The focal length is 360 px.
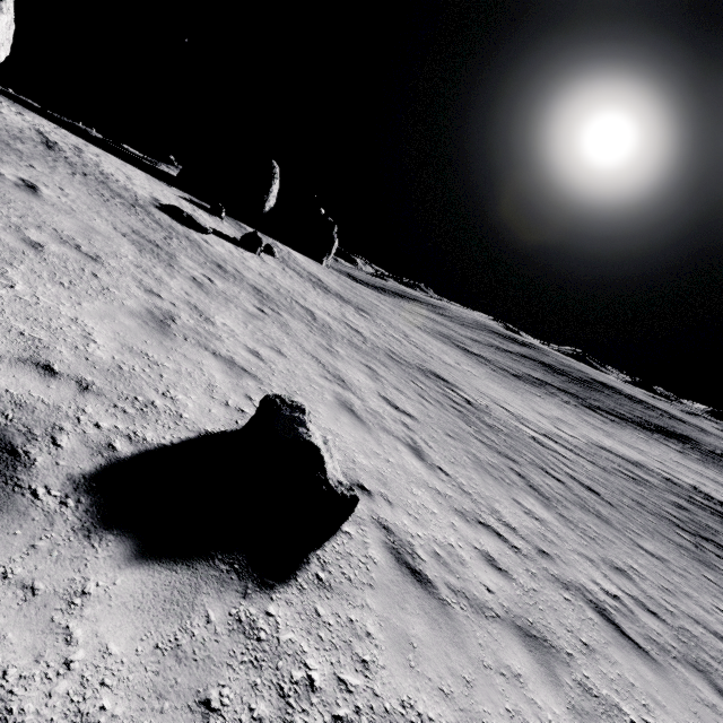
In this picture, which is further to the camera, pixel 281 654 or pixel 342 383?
pixel 342 383

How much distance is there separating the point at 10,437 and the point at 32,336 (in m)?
1.82

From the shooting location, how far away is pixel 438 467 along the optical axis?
26.1 ft

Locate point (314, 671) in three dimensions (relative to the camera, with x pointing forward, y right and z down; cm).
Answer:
(268, -35, 230)

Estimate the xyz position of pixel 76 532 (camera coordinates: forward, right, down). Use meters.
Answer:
(2.61, -2.06, 1.24)

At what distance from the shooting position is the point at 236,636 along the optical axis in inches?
102

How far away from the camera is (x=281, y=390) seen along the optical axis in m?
6.90

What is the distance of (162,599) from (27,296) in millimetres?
4624

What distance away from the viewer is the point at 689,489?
2167 cm

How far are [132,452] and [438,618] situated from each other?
142 inches

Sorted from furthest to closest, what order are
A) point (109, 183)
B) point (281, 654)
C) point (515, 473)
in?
point (109, 183) → point (515, 473) → point (281, 654)

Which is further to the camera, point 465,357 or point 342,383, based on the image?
point 465,357

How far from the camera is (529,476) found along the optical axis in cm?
1109

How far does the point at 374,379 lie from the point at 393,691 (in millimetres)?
9302

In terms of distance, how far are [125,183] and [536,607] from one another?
22123 mm

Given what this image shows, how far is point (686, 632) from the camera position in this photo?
6.92 metres

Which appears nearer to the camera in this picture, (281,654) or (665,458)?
(281,654)

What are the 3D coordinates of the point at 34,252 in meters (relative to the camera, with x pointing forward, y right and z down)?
(6.08, -5.50, -1.83)

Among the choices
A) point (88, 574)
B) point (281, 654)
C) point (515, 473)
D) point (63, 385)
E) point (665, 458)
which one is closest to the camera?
point (88, 574)

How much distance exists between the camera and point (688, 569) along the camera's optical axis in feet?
34.1

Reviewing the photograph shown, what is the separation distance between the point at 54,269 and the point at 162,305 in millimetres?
1727

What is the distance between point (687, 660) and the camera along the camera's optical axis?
6.04 m

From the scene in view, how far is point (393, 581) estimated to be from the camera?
157 inches
